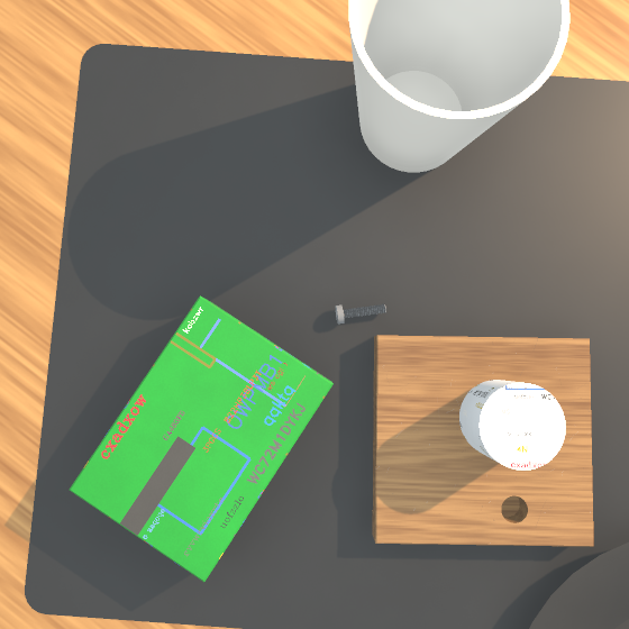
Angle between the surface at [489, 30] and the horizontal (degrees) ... 82°
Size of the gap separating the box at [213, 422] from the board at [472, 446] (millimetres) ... 22 mm
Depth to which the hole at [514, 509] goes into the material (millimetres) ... 11 mm
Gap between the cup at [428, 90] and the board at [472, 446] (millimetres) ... 85 mm
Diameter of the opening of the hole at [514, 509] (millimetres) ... 13 mm
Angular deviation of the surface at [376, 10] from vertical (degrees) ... 7°
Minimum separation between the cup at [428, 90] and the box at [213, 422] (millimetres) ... 107 mm
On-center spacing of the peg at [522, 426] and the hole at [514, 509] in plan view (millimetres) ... 44 mm
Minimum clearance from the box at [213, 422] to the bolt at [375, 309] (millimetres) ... 26 mm
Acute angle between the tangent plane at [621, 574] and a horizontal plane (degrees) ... 11°
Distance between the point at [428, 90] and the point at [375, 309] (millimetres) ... 120 mm
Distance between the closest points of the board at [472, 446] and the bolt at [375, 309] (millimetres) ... 10 mm
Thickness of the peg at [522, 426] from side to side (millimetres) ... 37 mm
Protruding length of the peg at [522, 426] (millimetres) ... 33 mm
